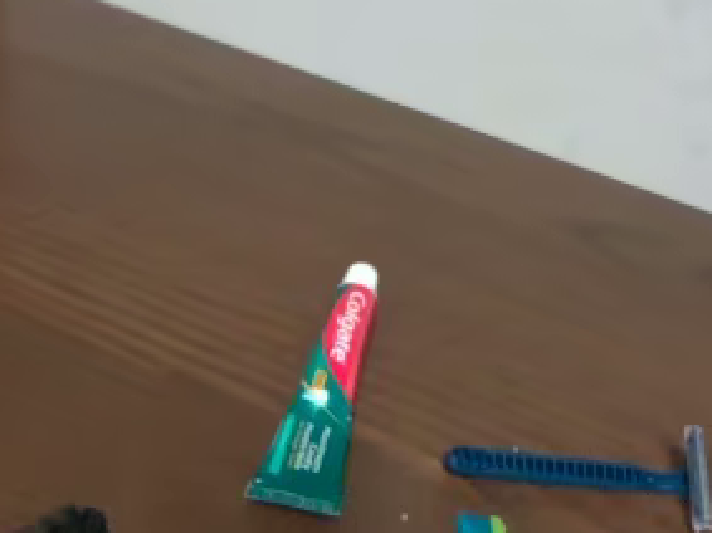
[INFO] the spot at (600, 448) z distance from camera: 0.355 m
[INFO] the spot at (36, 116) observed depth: 0.522 m
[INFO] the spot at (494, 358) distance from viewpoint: 0.398 m
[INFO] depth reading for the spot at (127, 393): 0.341 m
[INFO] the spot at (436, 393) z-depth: 0.370 m
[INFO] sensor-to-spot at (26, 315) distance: 0.371 m
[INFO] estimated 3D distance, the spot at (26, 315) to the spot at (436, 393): 0.178 m
